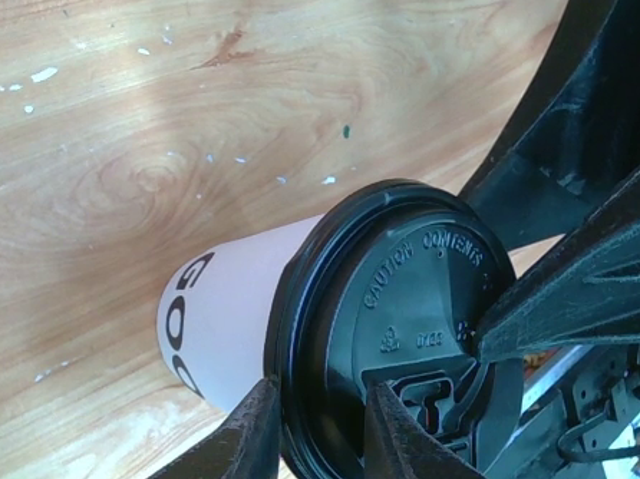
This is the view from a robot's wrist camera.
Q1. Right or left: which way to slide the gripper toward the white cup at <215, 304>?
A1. To line up with the white cup at <215, 304>, the gripper must shift left.

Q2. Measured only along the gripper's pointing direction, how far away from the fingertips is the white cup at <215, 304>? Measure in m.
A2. Ignoring sideways offset, the white cup at <215, 304> is ahead of the fingertips along the tool axis by 0.043 meters.

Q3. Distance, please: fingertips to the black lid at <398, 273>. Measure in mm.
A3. The gap between the jaw tips and the black lid at <398, 273> is about 36 millimeters.

